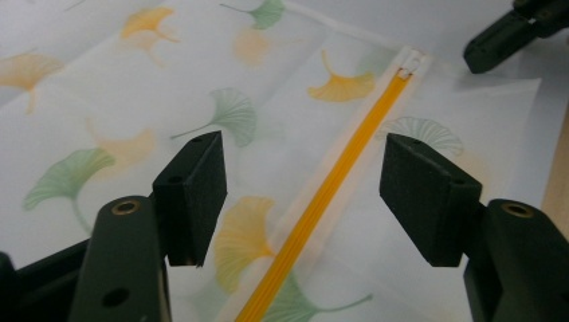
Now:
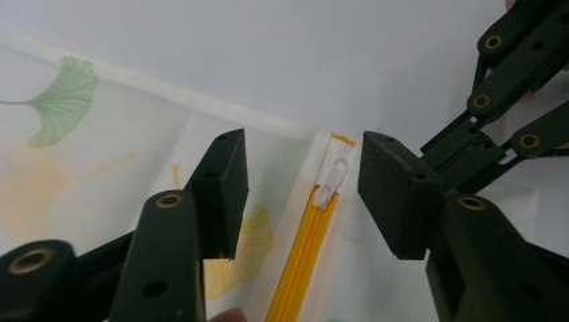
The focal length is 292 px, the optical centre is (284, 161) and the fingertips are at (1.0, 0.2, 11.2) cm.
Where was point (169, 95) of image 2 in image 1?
[321, 20]
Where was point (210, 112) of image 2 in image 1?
[342, 30]
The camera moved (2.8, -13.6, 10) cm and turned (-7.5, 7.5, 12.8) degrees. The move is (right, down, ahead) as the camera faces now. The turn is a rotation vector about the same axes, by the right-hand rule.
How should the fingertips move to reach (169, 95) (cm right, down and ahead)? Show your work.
Match in image 1: (321, 20)
Lens distortion: small
With the camera's turn undone = (321, 20) rotated by (7.5, -7.5, -12.8) degrees = (245, -31)
Disparity in y = -31 − 95 = -126 px
Pixels from centre = -31 − 161 = -192 px
Depth = (focal length × move down − pixels from centre × move ahead) ÷ disparity = (292 × (-13.6) − (-192) × 10) ÷ (-126) = (-3971.2 − (-1920)) ÷ (-126) = -2051.2 ÷ (-126) = 16.3 cm
Right of the camera = (x − centre x) × depth ÷ focal length = (169 − 284) × 16.3 ÷ 292 = -6.4 cm
Down from the camera = (y − centre y) × depth ÷ focal length = (95 − 161) × 16.3 ÷ 292 = -3.7 cm
From the fingertips = (right, down, depth) − fingertips = (-6.4, -3.7, 16.3) − (1.0, 0.2, 11.2) = (-7.4, -3.9, 5.1) cm
Between the fingers? no
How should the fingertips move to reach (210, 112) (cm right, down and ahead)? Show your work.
Match in image 1: (342, 30)
Lens distortion: small
With the camera's turn undone = (342, 30) rotated by (7.5, -7.5, -12.8) degrees = (270, -23)
Disparity in y = -23 − 112 = -135 px
Pixels from centre = -23 − 161 = -184 px
Depth = (focal length × move down − pixels from centre × move ahead) ÷ disparity = (292 × (-13.6) − (-184) × 10) ÷ (-135) = (-3971.2 − (-1840)) ÷ (-135) = -2131.2 ÷ (-135) = 15.8 cm
Right of the camera = (x − centre x) × depth ÷ focal length = (210 − 284) × 15.8 ÷ 292 = -4.0 cm
Down from the camera = (y − centre y) × depth ÷ focal length = (112 − 161) × 15.8 ÷ 292 = -2.7 cm
From the fingertips = (right, down, depth) − fingertips = (-4.0, -2.7, 15.8) − (1.0, 0.2, 11.2) = (-5.0, -2.9, 4.6) cm
Between the fingers? no
